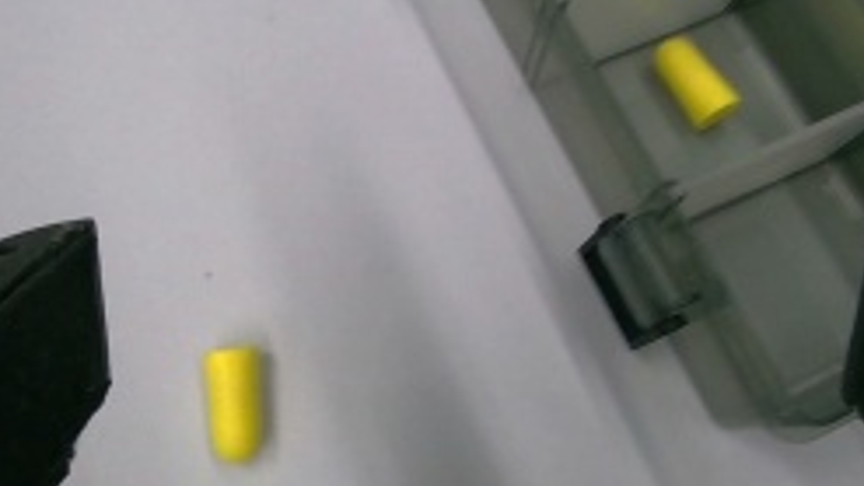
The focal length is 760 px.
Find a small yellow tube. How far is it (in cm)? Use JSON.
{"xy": [704, 92], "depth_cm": 18.7}
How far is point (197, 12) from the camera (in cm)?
21.1
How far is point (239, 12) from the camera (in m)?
0.211
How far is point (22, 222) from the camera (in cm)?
19.1
